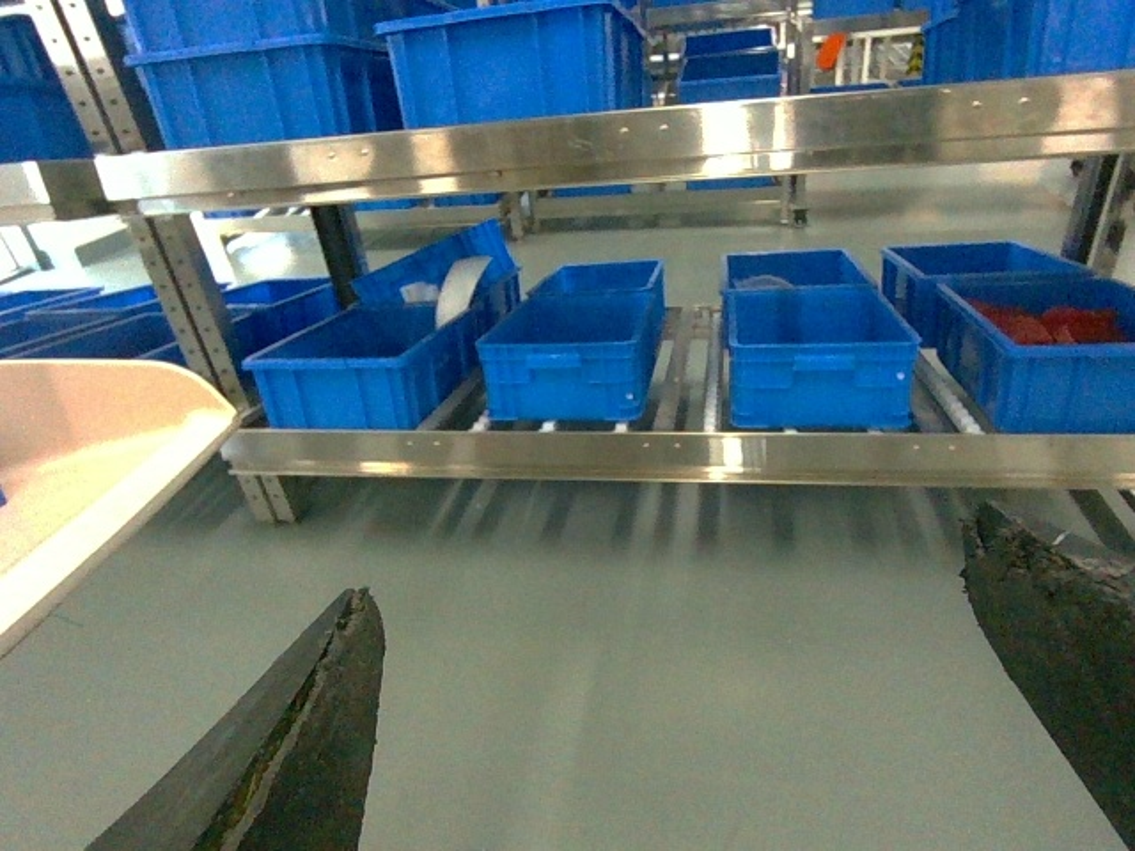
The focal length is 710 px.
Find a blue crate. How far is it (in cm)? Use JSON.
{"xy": [841, 373], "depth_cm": 129.3}
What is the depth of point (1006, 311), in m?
1.606
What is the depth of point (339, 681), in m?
0.083
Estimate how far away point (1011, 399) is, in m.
1.236
